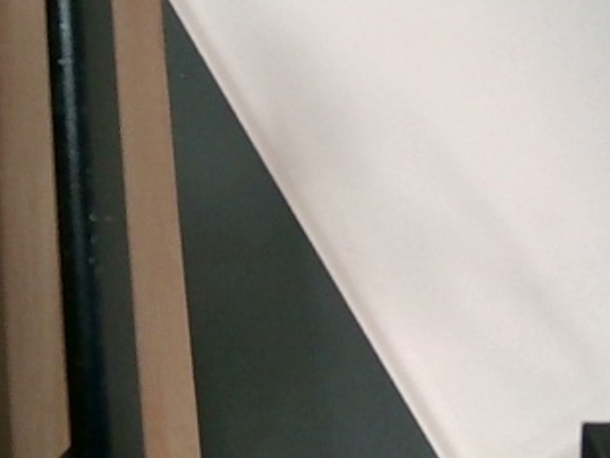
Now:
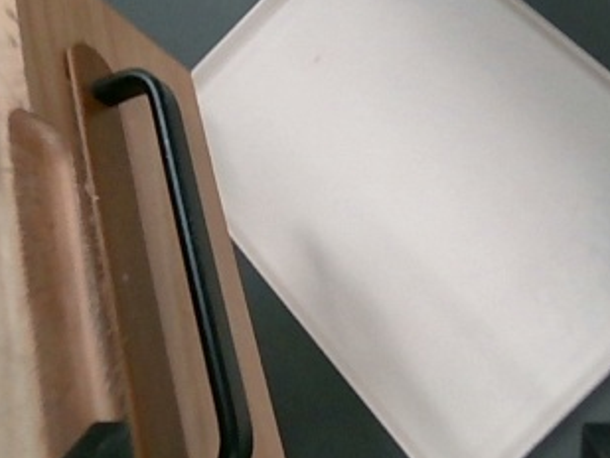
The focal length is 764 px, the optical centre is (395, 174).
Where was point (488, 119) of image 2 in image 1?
out of view
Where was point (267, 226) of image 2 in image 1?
[277, 90]
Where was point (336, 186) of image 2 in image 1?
[385, 55]
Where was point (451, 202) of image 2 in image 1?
[545, 112]
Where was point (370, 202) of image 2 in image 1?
[429, 87]
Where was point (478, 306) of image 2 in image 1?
[557, 263]
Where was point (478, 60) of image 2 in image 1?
out of view
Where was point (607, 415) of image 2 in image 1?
out of view
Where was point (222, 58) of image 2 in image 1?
out of view
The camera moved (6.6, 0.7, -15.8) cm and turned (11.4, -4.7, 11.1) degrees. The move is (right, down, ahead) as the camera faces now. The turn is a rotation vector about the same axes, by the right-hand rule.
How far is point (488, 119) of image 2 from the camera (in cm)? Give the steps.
Match in image 1: out of view, so can't triangulate
Estimated depth: about 53.5 cm
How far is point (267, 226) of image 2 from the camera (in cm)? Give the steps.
Match in image 1: (277, 90)
Lens distortion: small
Without the rotation = (277, 90) rotated by (-11.4, 4.7, -11.1) degrees = (341, 260)
Disparity in x = 341 - 267 = 74 px
Pixels from centre = 341 - 395 = -54 px
Depth = (focal length * move right - pixels from centre * move ahead) / disparity = (764 * 6.6 - (-54) * (-15.8)) / 74 = (5042.4 - 853.2) / 74 = 4189.2 / 74 = 56.6 cm
